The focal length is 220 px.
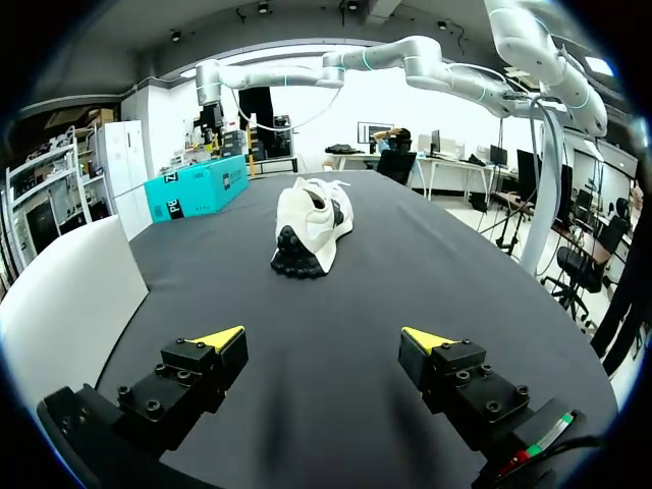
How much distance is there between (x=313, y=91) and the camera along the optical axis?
2679 millimetres

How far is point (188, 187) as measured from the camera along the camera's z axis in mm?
553

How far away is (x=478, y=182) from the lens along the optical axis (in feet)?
11.349

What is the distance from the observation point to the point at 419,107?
2.826m

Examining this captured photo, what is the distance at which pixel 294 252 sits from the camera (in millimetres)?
281

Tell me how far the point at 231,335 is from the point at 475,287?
312 mm

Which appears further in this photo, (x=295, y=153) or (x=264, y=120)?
(x=295, y=153)

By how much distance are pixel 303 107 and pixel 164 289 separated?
3389mm

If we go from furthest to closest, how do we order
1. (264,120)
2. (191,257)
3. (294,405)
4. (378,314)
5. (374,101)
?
1. (374,101)
2. (264,120)
3. (191,257)
4. (378,314)
5. (294,405)

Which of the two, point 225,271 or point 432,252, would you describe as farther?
point 432,252

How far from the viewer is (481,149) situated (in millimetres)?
3116

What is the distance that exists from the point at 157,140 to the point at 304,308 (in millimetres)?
3947

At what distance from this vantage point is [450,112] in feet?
9.291

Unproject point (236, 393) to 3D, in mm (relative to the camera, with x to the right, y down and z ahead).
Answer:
(-78, 128, 149)

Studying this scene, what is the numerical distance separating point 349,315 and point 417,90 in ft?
13.241

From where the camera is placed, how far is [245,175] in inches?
35.18

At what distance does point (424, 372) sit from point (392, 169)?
2.666 meters

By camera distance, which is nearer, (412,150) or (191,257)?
(191,257)

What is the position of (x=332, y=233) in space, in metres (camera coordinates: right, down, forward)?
(0.013, -0.025, 0.342)

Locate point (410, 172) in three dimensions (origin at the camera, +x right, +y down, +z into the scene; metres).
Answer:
(1.116, -1.005, 2.523)

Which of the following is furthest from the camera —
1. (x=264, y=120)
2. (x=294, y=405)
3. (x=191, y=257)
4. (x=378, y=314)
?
(x=264, y=120)

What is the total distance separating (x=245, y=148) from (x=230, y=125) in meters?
0.656

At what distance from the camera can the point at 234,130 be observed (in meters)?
2.518
